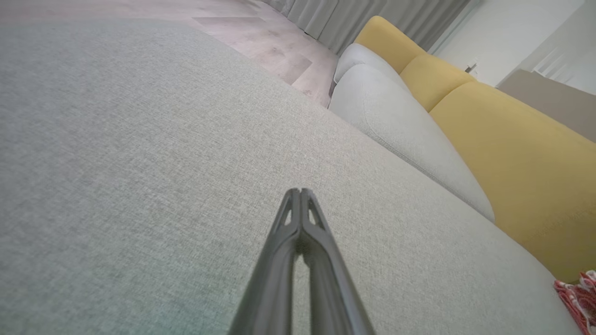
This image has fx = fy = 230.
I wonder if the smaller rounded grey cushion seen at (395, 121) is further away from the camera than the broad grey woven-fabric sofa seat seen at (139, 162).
Yep

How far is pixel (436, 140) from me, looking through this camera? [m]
Around 0.782 meters

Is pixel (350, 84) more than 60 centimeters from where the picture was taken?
Yep

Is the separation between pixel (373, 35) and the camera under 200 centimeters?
Nope

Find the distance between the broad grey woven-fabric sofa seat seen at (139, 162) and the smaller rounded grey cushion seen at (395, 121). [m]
Around 0.702 meters

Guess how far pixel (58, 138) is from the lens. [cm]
Around 12.6 centimeters

